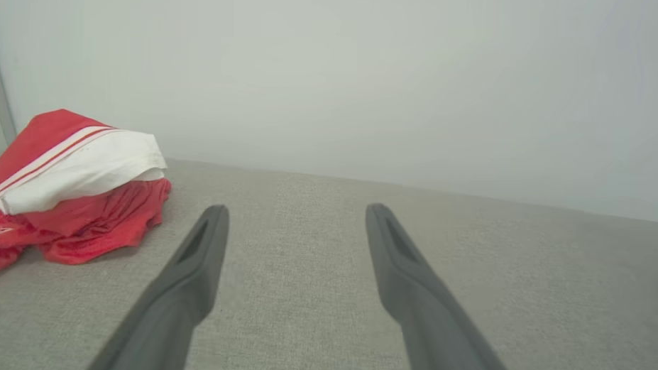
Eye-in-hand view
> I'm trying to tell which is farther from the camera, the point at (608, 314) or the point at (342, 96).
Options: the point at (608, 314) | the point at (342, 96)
the point at (342, 96)
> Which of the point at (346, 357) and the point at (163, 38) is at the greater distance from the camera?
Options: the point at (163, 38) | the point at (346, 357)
the point at (163, 38)
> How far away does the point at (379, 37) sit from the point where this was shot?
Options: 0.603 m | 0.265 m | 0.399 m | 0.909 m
0.603 m
